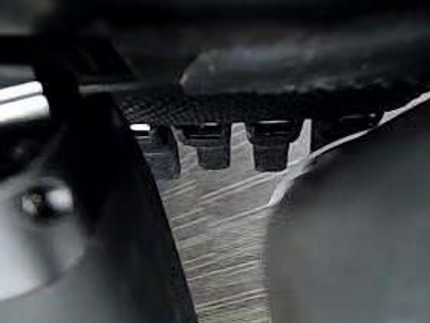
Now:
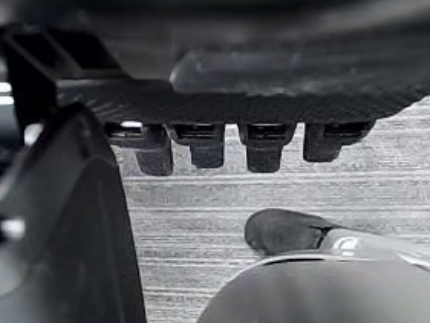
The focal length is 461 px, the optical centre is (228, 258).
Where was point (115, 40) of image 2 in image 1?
on the gripper
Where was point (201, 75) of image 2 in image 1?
on the gripper
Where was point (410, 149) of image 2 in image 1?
out of view
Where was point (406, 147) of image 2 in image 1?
out of view
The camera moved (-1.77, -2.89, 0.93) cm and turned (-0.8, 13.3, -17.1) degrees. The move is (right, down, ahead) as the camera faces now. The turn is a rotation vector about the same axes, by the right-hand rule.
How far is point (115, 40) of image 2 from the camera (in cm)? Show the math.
In image 1: it moves with the camera, so can't triangulate
Depth by eye ≈ 5.1 cm
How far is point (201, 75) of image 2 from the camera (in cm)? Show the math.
In image 1: it moves with the camera, so can't triangulate
Depth by eye ≈ 5.9 cm
